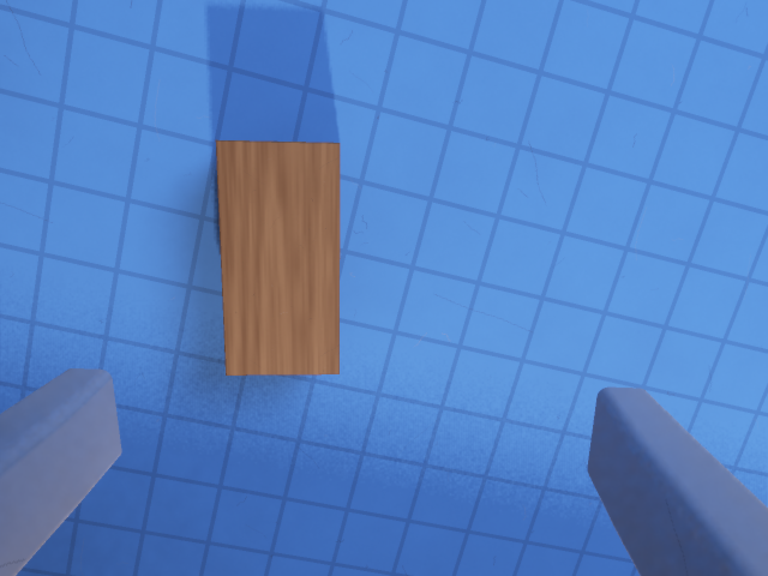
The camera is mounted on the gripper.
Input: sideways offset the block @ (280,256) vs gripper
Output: Left by 4.8 centimetres.
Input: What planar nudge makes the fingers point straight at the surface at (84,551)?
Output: Left by 18.2 centimetres, down by 20.0 centimetres.
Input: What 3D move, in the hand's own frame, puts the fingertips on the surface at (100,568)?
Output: Left by 17.4 centimetres, down by 21.2 centimetres, forward by 18.8 centimetres.
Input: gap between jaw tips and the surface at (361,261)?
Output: 22.2 centimetres.
